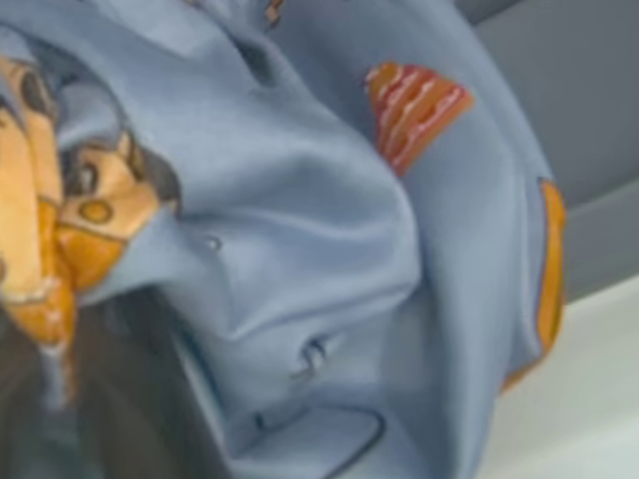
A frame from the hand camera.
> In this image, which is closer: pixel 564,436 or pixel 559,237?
pixel 559,237
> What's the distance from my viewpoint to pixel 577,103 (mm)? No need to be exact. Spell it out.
one hundred forty-nine millimetres
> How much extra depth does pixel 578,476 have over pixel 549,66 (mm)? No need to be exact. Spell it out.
thirty-nine millimetres
